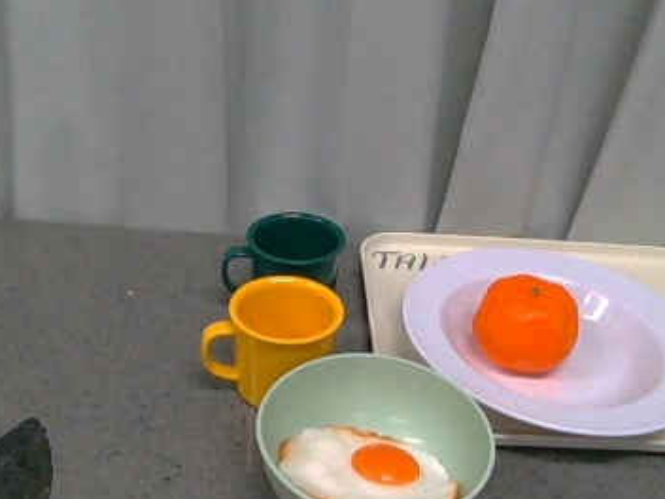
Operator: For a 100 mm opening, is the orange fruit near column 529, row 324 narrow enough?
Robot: Yes.
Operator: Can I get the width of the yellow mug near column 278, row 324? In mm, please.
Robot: 100
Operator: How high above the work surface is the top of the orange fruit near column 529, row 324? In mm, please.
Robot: 68
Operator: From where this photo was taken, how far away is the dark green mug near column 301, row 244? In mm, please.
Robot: 612
